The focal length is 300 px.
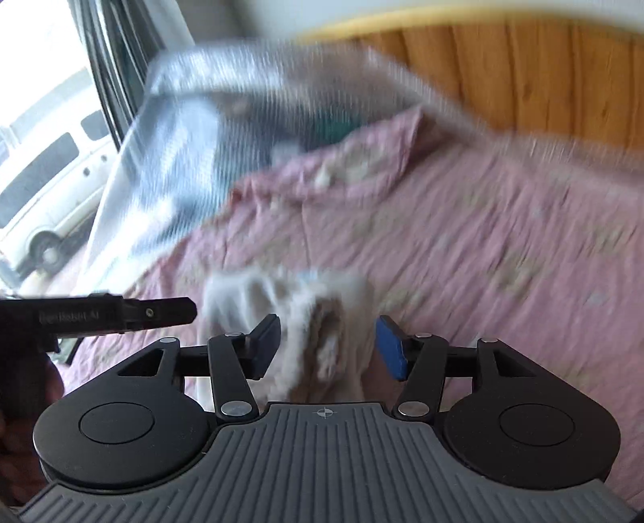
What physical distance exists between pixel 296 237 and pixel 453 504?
13.08 inches

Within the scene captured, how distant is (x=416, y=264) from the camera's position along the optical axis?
0.273 meters

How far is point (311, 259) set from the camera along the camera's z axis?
0.316 metres

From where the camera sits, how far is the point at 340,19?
1.505 ft

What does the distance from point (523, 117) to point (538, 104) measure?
36mm

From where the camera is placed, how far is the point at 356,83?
45.5 cm

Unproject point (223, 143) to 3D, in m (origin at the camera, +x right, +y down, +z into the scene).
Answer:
(-0.203, -0.235, 0.521)

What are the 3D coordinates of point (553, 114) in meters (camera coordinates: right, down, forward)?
(0.317, -0.211, 0.293)

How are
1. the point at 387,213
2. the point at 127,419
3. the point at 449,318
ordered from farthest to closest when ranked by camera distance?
the point at 387,213 → the point at 449,318 → the point at 127,419

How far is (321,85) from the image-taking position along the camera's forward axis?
0.472 meters

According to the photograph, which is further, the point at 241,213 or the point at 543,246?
the point at 241,213

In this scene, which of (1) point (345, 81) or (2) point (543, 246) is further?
(1) point (345, 81)

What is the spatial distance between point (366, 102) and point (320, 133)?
10.0 cm

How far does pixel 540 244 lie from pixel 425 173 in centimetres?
18.8

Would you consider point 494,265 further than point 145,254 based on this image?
No

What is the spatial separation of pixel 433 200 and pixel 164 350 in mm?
325

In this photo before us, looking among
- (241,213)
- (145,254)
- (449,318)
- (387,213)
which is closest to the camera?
(449,318)

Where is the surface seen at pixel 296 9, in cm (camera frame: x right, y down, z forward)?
(-7.6, -59.5, 50.6)

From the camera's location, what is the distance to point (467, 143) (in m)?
0.401

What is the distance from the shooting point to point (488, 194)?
0.315 metres

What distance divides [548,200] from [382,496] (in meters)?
0.367

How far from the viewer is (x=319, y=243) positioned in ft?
1.089

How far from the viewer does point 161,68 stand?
49.6 cm
